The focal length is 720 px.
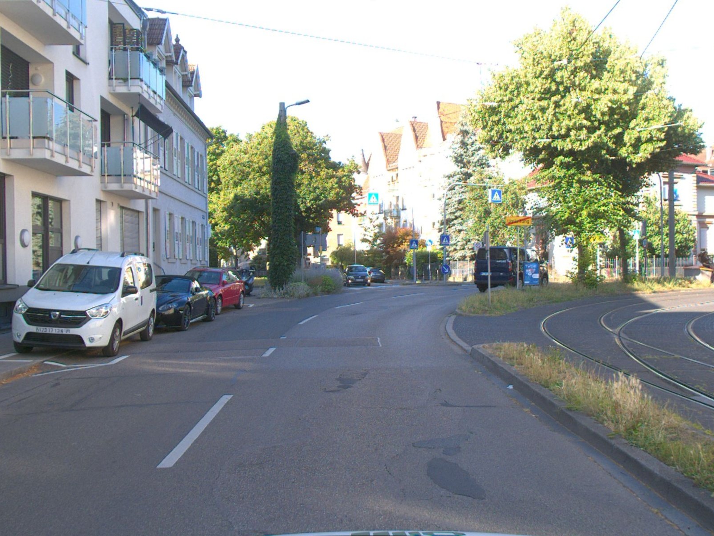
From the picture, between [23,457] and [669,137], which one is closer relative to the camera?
[23,457]

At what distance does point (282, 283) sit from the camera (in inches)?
1289

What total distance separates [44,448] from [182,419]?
1.42 metres

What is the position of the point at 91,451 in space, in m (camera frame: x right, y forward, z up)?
(-2.42, 6.63, -1.60)

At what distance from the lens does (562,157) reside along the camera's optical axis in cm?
3057

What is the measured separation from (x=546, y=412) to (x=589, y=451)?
1.66 metres

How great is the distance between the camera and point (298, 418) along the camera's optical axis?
7650 mm

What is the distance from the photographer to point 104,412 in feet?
27.5

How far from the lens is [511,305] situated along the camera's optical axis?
23.2 m

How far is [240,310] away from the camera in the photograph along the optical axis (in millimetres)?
26279

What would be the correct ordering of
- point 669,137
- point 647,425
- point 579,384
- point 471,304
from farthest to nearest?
point 669,137, point 471,304, point 579,384, point 647,425

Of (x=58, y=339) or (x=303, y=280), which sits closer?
(x=58, y=339)

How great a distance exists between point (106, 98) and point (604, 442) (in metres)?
20.3

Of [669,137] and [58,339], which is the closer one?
[58,339]

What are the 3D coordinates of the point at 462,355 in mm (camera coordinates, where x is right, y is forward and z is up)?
(1811, 12386, -1438)

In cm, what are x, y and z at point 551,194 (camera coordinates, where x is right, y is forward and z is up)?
(855, 3152, 308)

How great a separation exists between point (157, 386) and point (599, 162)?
86.1ft

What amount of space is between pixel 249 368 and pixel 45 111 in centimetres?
819

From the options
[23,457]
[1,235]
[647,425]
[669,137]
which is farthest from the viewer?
[669,137]

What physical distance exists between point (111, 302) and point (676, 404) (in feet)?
31.0

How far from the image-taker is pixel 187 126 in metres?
35.2

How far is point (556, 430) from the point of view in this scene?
6.97 metres

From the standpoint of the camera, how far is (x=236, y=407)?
27.1 ft
